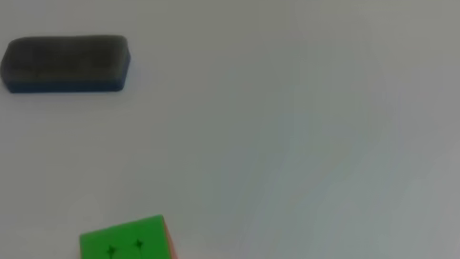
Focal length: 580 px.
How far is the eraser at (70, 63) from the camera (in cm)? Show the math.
True span: about 11.6 cm
Endpoints: (0, 65), (128, 63)
Span in the image = sqrt((128 - 0)^2 + (65 - 63)^2) = 128 px
Distance = focal length * true span / span in the image = 580 * 11.6 / 128 = 52.6 cm
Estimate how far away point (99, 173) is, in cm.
47.8
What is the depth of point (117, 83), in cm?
53.2
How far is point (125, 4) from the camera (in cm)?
62.0
